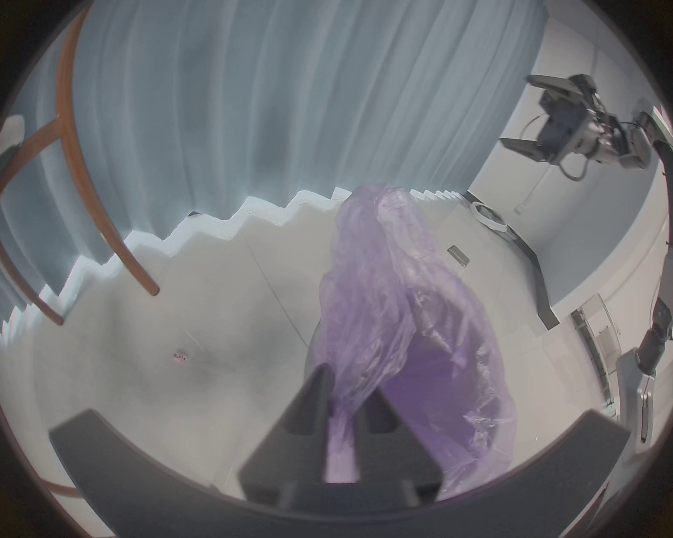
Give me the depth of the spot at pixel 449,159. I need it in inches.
Somewhere near 38.6 inches.
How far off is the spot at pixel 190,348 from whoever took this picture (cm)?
27.9 centimetres.
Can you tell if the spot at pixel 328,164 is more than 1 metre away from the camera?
No.
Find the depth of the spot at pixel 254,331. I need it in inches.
Around 13.5 inches.
